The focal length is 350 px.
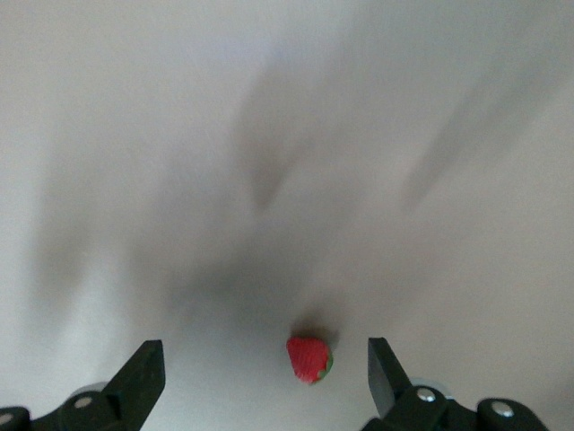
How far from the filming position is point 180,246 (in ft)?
0.790

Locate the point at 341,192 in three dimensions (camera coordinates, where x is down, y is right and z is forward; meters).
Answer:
(-0.015, 0.033, 0.222)

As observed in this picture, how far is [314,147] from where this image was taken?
210 mm

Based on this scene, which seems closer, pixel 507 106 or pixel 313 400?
pixel 507 106

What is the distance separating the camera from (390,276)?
0.247m

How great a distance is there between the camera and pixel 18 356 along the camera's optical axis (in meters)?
0.288

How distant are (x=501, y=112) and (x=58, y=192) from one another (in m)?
0.279

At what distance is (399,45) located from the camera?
0.186 m

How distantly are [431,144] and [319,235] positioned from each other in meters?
0.090

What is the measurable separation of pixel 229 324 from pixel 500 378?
0.228 m

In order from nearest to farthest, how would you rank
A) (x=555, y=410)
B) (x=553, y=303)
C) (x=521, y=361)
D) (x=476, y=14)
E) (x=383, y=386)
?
1. (x=383, y=386)
2. (x=476, y=14)
3. (x=553, y=303)
4. (x=521, y=361)
5. (x=555, y=410)

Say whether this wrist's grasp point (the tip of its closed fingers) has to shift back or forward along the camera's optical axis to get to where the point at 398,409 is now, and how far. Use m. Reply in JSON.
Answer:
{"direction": "back", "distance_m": 0.066}

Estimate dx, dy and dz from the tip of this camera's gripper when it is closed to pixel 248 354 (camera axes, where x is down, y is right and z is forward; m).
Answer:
(0.051, -0.022, 0.117)

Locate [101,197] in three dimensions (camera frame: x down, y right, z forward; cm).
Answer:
(-1.2, -12.3, 22.6)

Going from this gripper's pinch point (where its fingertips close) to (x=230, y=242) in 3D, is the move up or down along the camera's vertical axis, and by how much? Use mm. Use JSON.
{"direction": "up", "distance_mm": 42}

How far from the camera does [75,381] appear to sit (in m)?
0.299

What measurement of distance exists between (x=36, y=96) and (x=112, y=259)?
0.370 feet

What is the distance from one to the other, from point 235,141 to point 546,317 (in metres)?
0.261

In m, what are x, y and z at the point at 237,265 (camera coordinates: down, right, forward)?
(0.034, -0.037, 0.246)

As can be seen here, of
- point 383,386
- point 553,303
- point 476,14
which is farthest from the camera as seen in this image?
point 553,303

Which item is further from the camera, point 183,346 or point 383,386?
point 183,346

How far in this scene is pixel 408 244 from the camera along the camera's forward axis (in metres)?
0.236

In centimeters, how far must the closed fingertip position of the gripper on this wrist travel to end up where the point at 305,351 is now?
10.2

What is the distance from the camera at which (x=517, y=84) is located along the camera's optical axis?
192 mm

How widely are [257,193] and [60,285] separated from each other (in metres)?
0.168

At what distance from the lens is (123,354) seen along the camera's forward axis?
284mm
